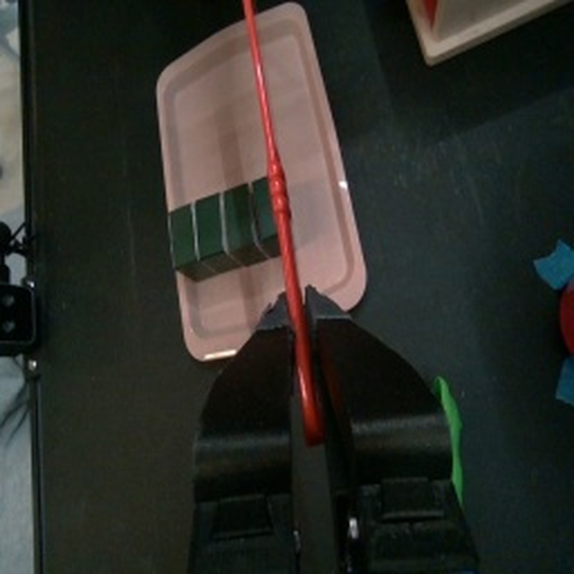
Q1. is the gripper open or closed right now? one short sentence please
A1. it's mostly closed, pinched around a thin red stick.

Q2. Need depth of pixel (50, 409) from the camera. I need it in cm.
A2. 32.1 centimeters.

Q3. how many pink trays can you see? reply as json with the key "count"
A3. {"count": 1}

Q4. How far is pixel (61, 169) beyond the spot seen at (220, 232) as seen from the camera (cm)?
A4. 10.3 centimeters.

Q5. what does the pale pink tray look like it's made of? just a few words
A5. smooth, hard plastic

